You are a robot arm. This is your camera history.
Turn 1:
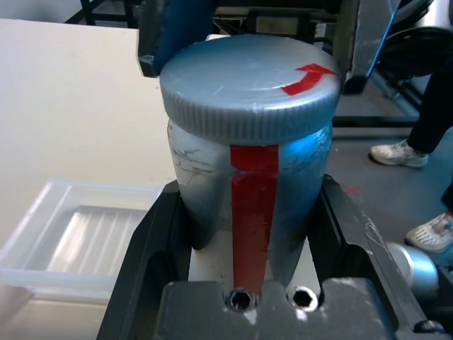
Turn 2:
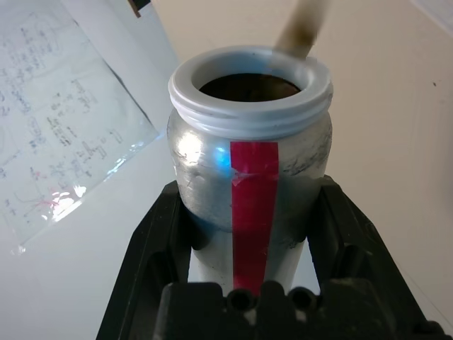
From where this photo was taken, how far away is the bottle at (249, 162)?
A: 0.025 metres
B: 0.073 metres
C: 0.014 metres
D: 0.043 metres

B

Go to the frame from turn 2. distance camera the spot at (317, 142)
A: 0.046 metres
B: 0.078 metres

B

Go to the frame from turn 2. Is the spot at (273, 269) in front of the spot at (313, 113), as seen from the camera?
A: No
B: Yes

A

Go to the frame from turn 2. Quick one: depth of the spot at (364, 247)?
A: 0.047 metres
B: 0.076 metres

B

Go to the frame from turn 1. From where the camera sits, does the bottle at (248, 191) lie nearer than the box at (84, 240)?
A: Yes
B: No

A

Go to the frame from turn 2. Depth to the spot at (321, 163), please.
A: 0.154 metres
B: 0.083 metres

B

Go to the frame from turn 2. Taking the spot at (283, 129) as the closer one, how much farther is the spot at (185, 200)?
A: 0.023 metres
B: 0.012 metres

A

